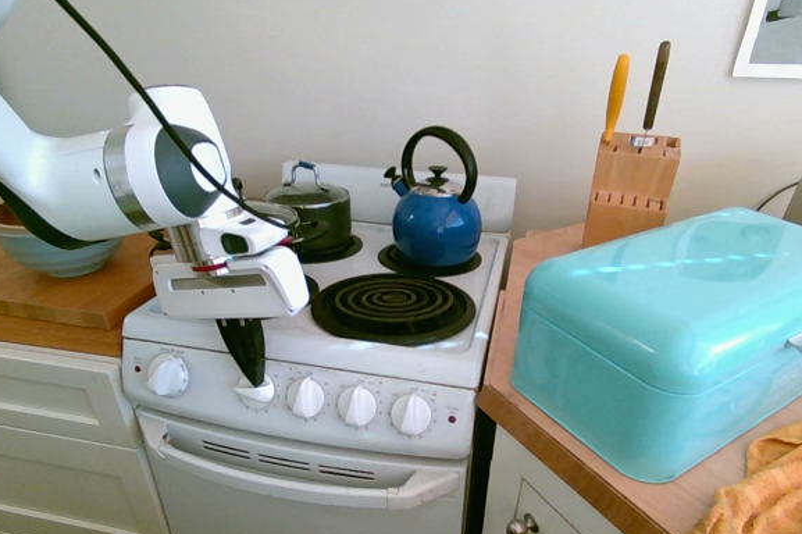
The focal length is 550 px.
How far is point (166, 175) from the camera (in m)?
0.471
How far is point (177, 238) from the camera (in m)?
0.588
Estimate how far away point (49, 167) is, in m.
0.475
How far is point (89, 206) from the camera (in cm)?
48.1
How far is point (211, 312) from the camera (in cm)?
65.1
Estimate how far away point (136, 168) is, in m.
0.467
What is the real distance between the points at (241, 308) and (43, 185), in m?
0.224
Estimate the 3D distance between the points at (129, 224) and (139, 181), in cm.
4.9
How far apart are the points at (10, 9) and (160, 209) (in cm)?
18.0
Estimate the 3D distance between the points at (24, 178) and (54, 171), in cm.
2.4
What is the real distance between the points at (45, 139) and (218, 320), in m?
0.255
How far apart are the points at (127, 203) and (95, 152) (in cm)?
5.0
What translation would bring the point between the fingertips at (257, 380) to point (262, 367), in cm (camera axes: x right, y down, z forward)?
0.7, -1.7, -0.8
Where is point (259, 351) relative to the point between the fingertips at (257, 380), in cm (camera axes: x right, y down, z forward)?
0.7, -3.8, -1.9
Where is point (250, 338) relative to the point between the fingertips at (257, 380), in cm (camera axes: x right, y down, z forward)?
0.2, -5.4, -3.9
